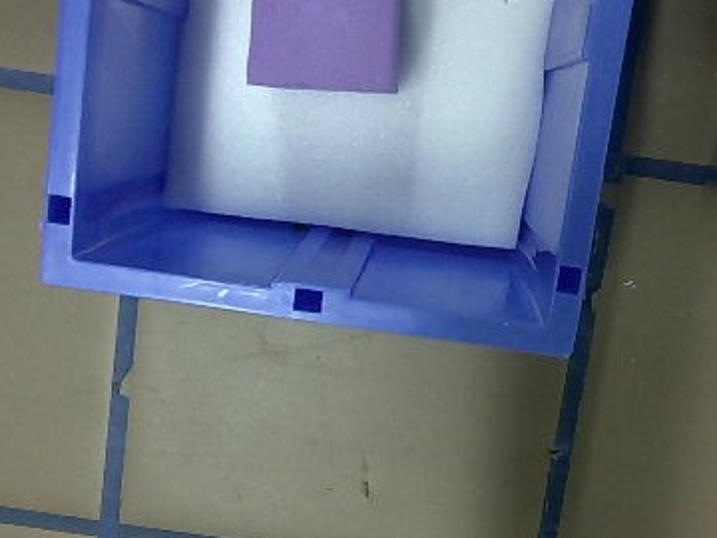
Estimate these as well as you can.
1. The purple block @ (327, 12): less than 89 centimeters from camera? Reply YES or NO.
YES.
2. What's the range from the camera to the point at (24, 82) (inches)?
The depth is 18.8 inches.
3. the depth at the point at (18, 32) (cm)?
About 47.2 centimeters from the camera.
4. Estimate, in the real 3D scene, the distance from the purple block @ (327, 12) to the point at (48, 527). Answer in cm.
I'd say 33.0 centimeters.
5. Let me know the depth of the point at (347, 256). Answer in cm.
40.0 centimeters from the camera.
